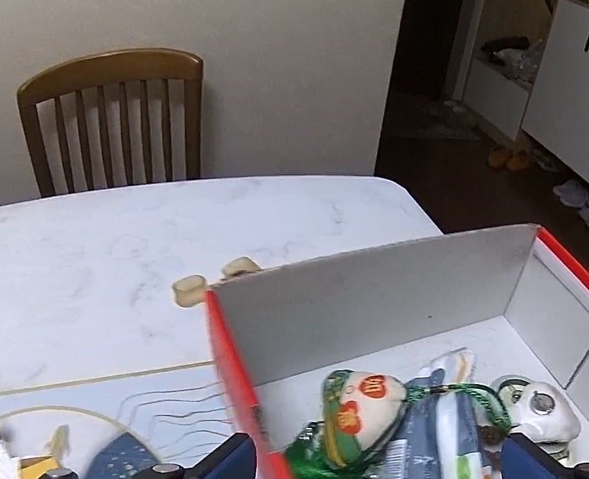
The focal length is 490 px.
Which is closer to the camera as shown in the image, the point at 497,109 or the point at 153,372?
the point at 153,372

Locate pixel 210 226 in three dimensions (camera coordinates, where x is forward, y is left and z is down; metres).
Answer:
(0.544, 0.094, -0.017)

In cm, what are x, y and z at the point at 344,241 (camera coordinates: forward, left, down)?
(53.1, -5.4, 0.2)

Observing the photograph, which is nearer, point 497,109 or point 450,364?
point 450,364

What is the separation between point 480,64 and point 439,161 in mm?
866

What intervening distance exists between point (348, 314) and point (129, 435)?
0.190m

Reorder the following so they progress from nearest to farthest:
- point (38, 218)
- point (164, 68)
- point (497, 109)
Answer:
point (38, 218) → point (164, 68) → point (497, 109)

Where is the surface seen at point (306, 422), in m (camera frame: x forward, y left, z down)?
(0.345, -0.006, 0.134)

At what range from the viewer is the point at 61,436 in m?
0.325

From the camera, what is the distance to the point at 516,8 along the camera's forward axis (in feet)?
8.472

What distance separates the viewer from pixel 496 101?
2648 millimetres

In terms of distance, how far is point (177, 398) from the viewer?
0.361 m

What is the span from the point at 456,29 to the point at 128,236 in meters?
2.938

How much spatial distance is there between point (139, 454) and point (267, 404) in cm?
10.5

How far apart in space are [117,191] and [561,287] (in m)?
0.516

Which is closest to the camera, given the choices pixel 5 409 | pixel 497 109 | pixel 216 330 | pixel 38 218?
pixel 216 330

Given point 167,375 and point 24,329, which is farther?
point 24,329

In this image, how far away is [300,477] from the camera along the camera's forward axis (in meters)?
0.295

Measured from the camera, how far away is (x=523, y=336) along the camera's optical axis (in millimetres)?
416

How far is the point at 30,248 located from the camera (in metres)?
0.508

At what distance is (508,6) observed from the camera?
8.473ft

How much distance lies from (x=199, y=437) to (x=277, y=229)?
26.6 cm

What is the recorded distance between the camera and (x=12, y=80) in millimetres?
1053
